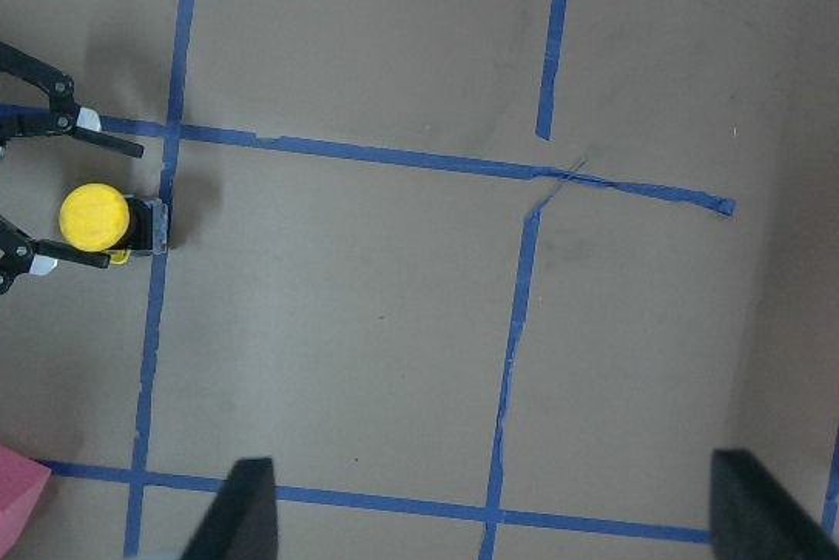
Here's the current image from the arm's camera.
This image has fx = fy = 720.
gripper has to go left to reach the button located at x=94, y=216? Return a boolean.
True
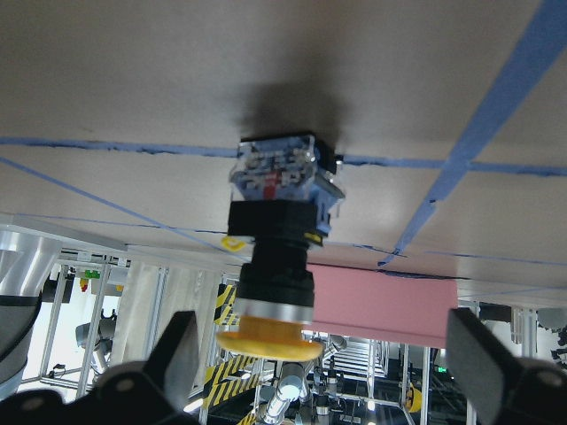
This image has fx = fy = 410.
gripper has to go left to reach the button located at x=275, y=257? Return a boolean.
True
